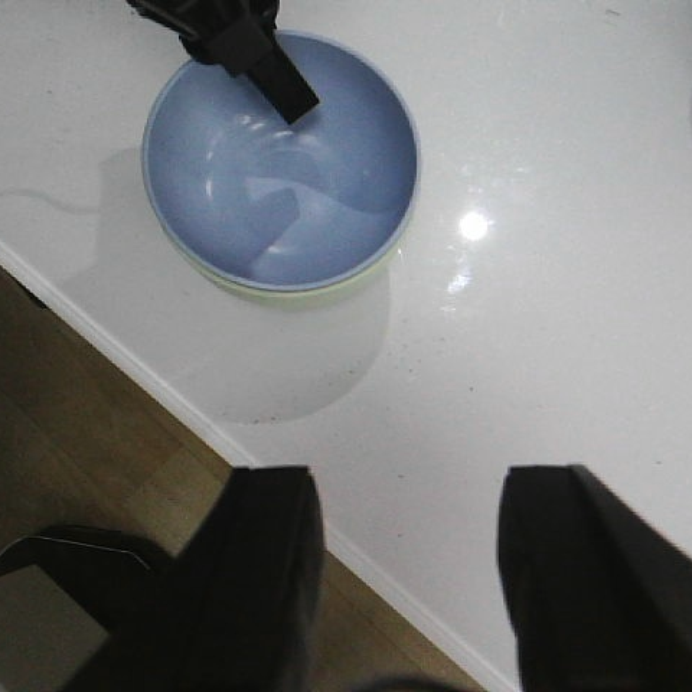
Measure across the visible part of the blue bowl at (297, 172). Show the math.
Physical span ≈ 13.2 cm
Edge pixels: (155, 207), (410, 125)
Span in pixels = sqrt((410 - 155)^2 + (207 - 125)^2) = 268 px
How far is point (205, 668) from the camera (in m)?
0.072
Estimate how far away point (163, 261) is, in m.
0.404
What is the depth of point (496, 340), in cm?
39.6
